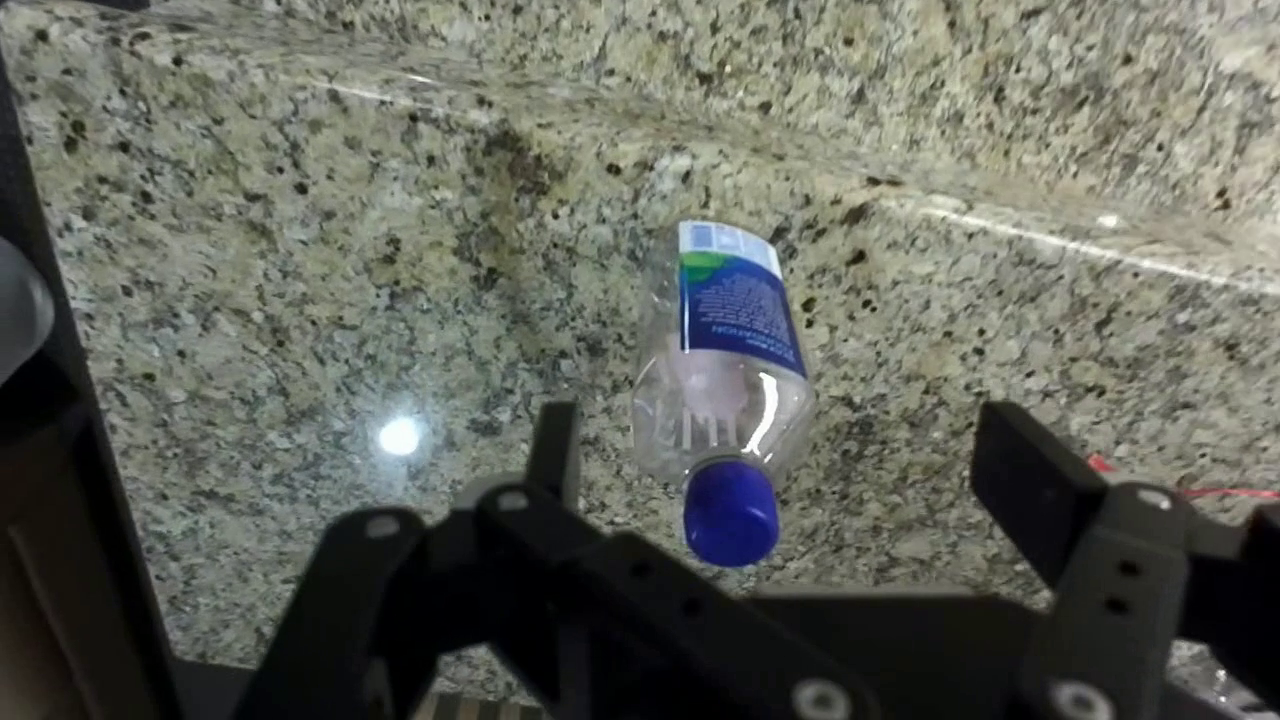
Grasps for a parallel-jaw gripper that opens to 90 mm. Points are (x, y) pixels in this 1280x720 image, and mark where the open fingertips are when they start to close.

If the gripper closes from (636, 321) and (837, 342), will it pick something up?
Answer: No

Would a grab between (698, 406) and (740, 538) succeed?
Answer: Yes

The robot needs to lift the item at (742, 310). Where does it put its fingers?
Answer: [[622, 476], [825, 494]]

